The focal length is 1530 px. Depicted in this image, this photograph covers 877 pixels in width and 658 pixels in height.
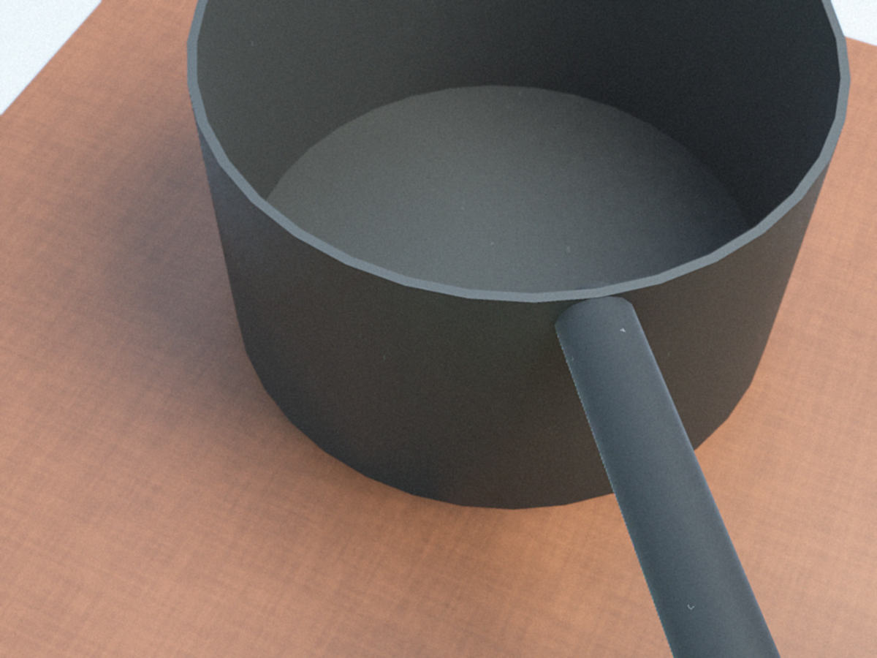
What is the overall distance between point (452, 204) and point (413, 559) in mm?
147

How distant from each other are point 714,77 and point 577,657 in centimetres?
21.7

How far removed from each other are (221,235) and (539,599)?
5.98 inches

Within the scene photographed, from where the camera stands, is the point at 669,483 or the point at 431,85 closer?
the point at 669,483

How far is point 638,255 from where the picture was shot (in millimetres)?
556

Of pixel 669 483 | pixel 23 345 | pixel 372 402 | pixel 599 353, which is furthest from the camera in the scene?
pixel 23 345

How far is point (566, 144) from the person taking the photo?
0.589 metres

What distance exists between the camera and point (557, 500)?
0.495m

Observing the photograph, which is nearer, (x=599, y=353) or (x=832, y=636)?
(x=599, y=353)

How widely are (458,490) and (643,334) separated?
112 mm

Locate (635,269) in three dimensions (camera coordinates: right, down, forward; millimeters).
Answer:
(71, -22, 552)

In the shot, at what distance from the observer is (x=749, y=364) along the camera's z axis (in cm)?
49.9

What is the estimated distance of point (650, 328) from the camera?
42.4 centimetres

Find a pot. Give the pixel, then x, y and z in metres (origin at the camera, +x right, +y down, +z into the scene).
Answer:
(525, 204), at (0.032, -0.047, 0.570)

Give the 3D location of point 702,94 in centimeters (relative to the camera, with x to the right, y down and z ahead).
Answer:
(9.7, -8.6, 56.3)

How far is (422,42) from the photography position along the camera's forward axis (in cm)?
58.3

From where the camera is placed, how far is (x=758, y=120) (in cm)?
53.7

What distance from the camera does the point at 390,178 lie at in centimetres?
57.8
